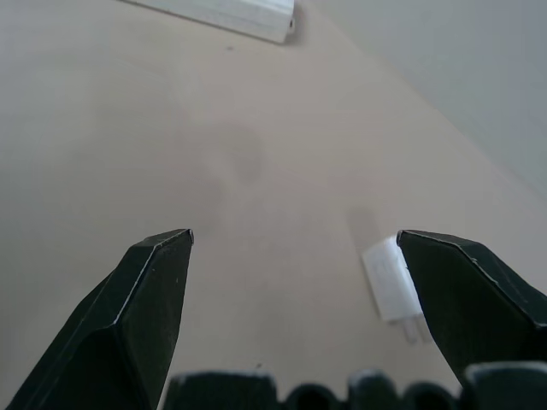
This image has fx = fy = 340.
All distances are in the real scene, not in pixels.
The segment joining pixel (x=502, y=289) and pixel (x=179, y=299) has a length of 7.4 centimeters.
The distance between the lens and pixel (x=438, y=299) is 8.2 centimeters.
Seen from the camera, of pixel (x=502, y=289) and pixel (x=168, y=17) the further one is pixel (x=168, y=17).
From where the picture was taken, pixel (x=179, y=299) is about 9.1 centimeters away.
Pixel (x=353, y=233) lies at roughly 23.6 centimeters from the camera.
The distance from the camera to pixel (x=430, y=320) is 8.6 centimeters.
Pixel (x=108, y=283) is at a depth of 6.5 centimeters.
